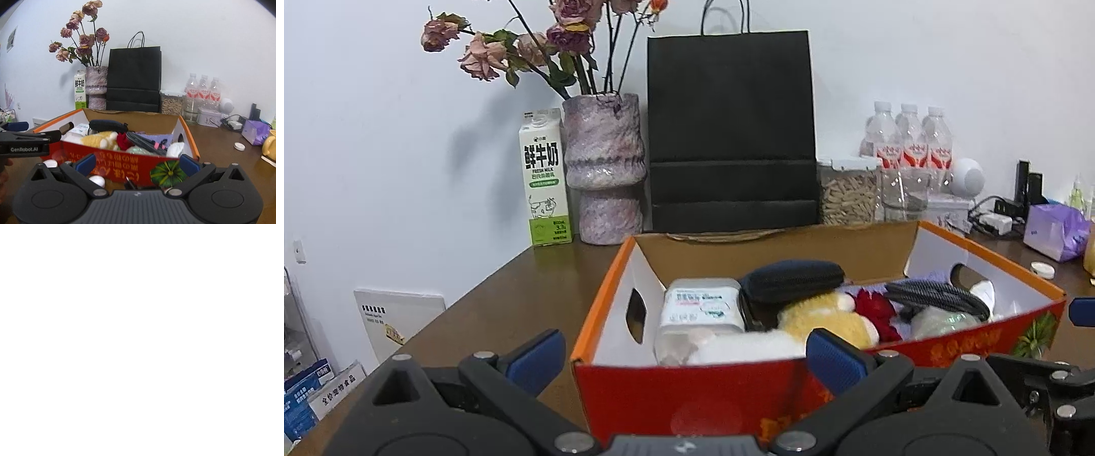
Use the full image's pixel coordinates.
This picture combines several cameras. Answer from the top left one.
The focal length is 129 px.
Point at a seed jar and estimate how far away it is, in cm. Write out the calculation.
Position in the image: (171, 104)
Edges: (161, 101), (183, 103)
Apparent size = sqrt((183 - 161)**2 + (103 - 101)**2) = 22 px
Real size ~ 10.0 cm
Depth = focal length * real size / apparent size = 129 * 10.0 / 22 = 58.6 cm
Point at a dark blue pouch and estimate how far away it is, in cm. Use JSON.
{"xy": [107, 124], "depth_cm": 29.1}
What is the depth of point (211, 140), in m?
0.378
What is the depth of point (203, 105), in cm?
55.9
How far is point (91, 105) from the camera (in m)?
0.667
